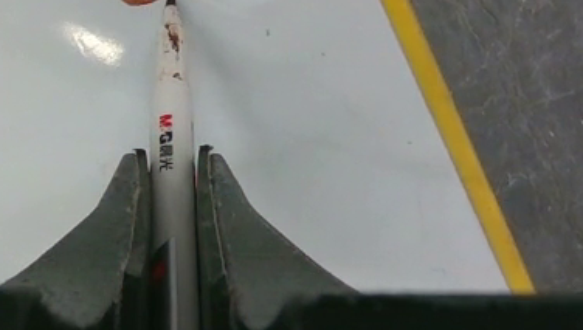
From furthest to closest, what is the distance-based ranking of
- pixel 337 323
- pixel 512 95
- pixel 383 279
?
pixel 512 95 > pixel 383 279 > pixel 337 323

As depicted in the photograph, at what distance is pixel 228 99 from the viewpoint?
0.191 metres

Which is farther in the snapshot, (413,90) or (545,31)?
(545,31)

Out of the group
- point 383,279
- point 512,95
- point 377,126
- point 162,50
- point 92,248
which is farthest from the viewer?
point 512,95

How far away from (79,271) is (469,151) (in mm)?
129

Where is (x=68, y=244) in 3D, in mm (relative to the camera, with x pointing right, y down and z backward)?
(-31, 11, -91)

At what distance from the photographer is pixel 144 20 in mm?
184

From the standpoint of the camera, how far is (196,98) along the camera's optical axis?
193mm

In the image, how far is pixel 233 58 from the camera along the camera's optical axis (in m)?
0.185

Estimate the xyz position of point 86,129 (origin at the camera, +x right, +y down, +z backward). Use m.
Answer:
(-0.065, -0.011, -0.206)

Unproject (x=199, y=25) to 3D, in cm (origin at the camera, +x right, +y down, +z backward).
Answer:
(-2.6, -3.9, -18.1)

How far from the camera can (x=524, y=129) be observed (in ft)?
1.527

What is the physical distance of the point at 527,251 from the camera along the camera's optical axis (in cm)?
48.3

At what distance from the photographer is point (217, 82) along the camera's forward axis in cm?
18.9

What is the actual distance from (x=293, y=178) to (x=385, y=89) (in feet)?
0.128

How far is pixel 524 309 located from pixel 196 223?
0.072 metres

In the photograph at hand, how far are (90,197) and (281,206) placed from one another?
65 millimetres

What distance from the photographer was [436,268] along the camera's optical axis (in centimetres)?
20.6

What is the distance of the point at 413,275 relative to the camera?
20.8 cm

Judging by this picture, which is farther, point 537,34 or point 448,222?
point 537,34

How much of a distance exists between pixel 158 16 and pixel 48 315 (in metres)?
0.155

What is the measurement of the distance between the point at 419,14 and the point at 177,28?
272 mm
